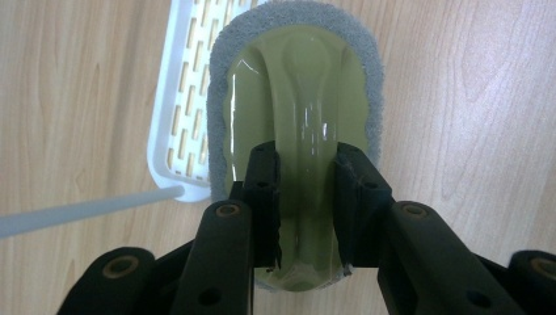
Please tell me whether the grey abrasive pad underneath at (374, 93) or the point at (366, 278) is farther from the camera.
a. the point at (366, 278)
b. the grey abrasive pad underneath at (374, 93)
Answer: a.
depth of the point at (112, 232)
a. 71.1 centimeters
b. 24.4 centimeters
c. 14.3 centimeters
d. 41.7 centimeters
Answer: b.
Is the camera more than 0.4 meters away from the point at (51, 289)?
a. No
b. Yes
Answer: a.
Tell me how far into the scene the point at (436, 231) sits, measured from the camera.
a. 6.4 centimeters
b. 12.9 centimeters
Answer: a.
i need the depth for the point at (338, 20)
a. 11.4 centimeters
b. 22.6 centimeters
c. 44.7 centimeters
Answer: a.
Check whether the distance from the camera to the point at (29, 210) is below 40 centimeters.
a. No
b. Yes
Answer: b.
